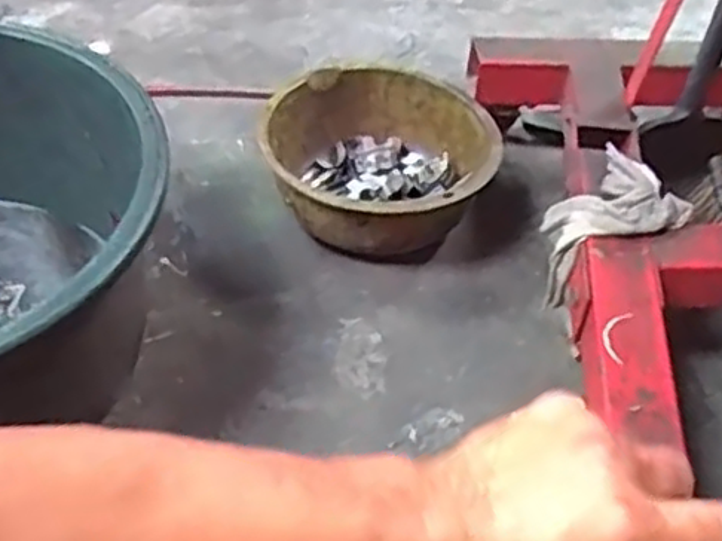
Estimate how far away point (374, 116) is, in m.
1.136
